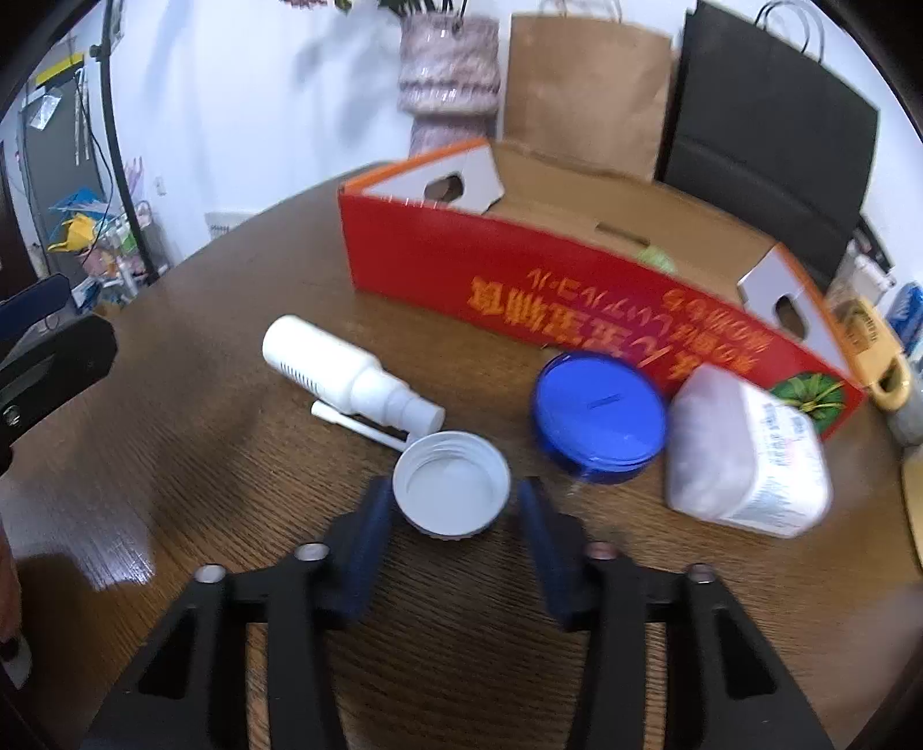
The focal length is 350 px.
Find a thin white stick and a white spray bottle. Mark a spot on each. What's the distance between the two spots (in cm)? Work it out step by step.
Thin white stick: at (358, 426), depth ≈ 14.6 cm
White spray bottle: at (341, 363), depth ≈ 14.2 cm
Difference across the image ≈ 2.7 cm
Depth difference = 14.6 − 14.2 = 0.4 cm
Straight-line distance = √(difference across the image² + depth difference²) = √(2.7² + 0.4²) = 2.7 cm
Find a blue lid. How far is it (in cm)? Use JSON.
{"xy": [600, 416], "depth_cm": 14.3}
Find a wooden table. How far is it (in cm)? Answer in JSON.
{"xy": [230, 461], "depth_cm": 13.6}
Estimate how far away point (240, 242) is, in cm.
28.8
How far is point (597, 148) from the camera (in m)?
0.318
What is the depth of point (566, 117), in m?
0.313
